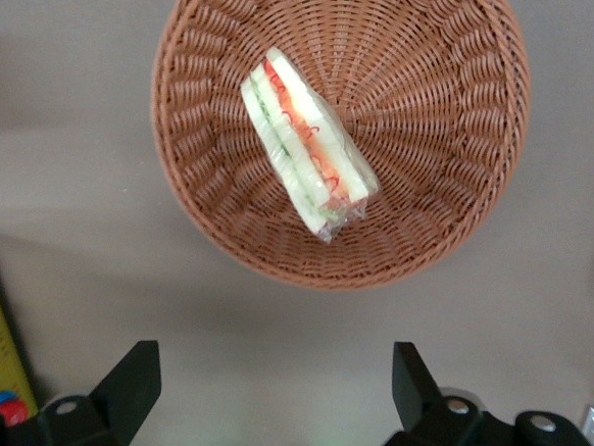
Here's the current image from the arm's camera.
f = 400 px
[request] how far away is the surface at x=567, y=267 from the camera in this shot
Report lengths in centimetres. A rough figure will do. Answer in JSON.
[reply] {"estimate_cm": 40}
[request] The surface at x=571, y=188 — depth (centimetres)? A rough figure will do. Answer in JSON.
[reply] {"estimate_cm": 36}
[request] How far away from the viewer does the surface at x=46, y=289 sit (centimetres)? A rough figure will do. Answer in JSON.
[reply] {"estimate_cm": 46}
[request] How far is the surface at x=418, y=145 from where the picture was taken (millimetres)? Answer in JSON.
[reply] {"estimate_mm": 350}
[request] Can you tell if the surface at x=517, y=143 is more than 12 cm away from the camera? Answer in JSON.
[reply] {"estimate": true}
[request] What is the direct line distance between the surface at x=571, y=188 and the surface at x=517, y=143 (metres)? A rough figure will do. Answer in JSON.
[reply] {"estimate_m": 0.11}
